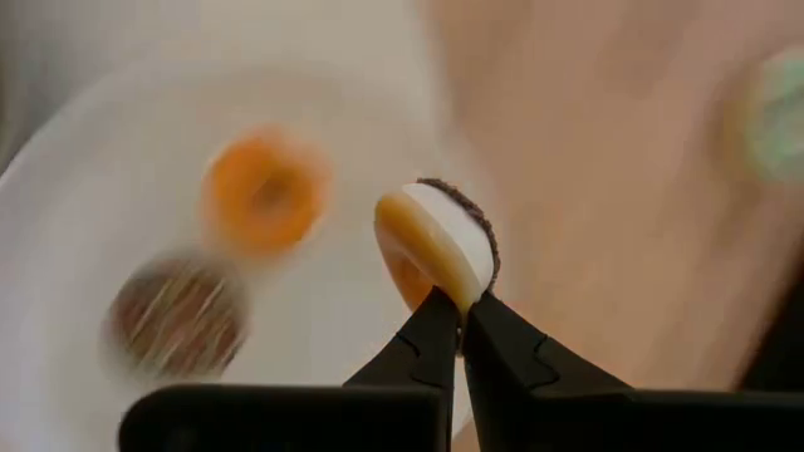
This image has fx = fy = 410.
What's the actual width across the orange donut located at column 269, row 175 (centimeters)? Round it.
Best guess: 5cm.

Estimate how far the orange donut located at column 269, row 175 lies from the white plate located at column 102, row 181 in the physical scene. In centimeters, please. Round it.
They're about 5cm apart.

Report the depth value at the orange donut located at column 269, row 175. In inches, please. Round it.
The camera is 6in from the orange donut located at column 269, row 175.

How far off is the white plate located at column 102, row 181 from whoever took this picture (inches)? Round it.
5in from the camera.

